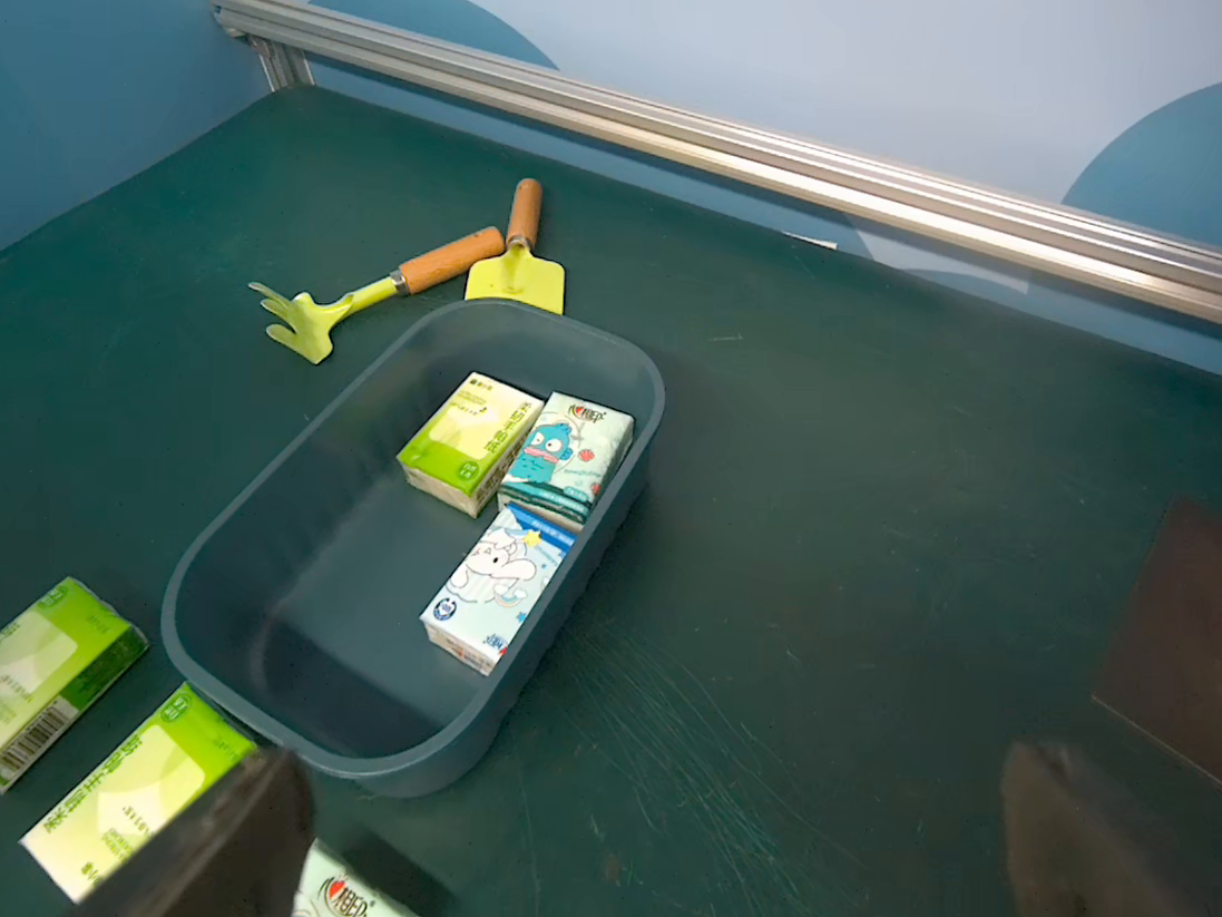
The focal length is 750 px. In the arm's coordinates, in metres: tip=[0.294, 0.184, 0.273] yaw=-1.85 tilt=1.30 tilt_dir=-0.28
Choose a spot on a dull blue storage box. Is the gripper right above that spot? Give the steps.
Dull blue storage box: pixel (319, 564)
Going straight down, the gripper lands: below the image
Gap right in the image ≈ -0.185 m
Gap up in the image ≈ 0.205 m
Image right, in the arm's axes = (cos(yaw), sin(yaw)) = (cos(-1.85), sin(-1.85)) = (-0.276, -0.961)
Image up, in the arm's axes = (-sin(yaw), cos(yaw)) = (0.961, -0.276)
Move = gap right × image right + gap up × image up = -0.185 × (-0.276, -0.961) + 0.205 × (0.961, -0.276) = (0.248, 0.121) m
New position = tip + move = (0.294, 0.184) + (0.248, 0.121) = (0.542, 0.305) m
Distance to move = √(0.248² + 0.121²) = 0.276 m
Lined up (within 0.02 m)? 0.276 ≥ 0.02, so no
